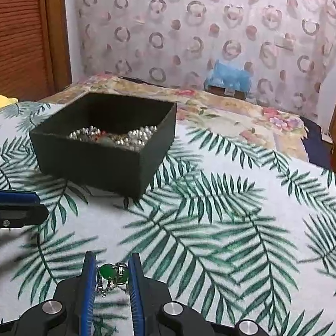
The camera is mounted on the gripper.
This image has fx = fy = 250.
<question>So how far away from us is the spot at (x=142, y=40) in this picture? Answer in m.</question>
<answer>Approximately 1.963 m</answer>
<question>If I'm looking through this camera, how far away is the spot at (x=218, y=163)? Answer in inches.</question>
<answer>Approximately 11.8 in</answer>
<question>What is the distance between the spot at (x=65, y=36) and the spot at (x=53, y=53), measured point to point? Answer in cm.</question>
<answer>Approximately 95.2 cm</answer>
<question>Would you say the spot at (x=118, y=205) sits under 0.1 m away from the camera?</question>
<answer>No</answer>
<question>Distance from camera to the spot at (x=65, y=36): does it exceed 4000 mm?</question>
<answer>No</answer>
